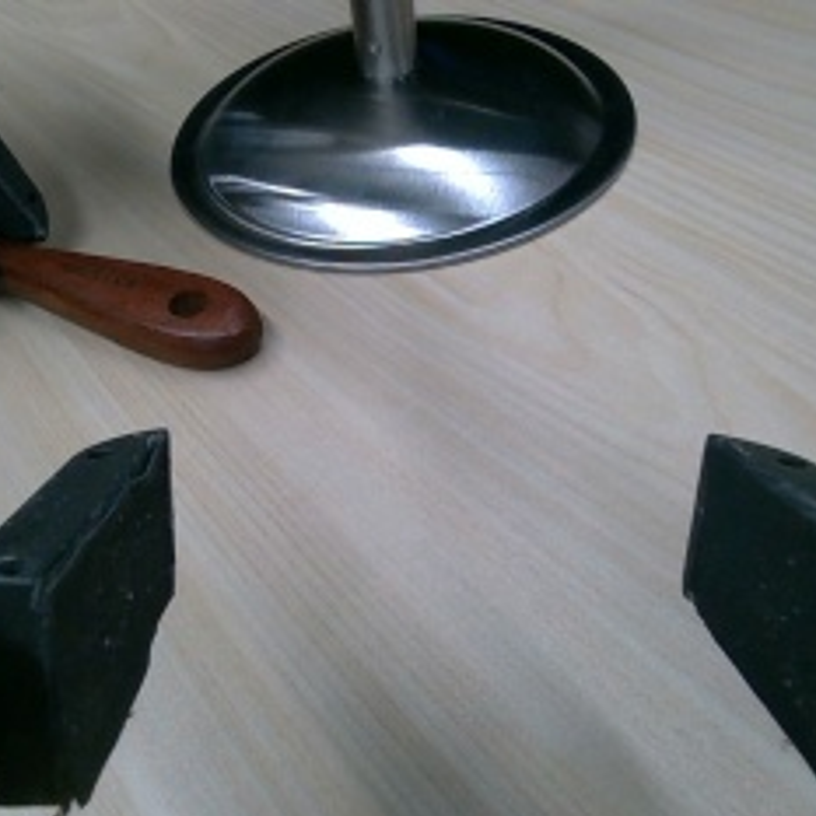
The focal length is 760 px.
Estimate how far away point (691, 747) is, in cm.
12.2
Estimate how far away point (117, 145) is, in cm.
26.3
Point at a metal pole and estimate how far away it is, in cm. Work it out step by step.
Location: (386, 61)
Opposite edges: (355, 42), (415, 42)
Apparent span = 415 − 355 = 60 px
True span ≈ 1.8 cm
Distance from the camera = focal length × true span ÷ apparent span = 760 × 1.8 ÷ 60 = 22.8 cm
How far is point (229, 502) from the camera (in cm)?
16.4
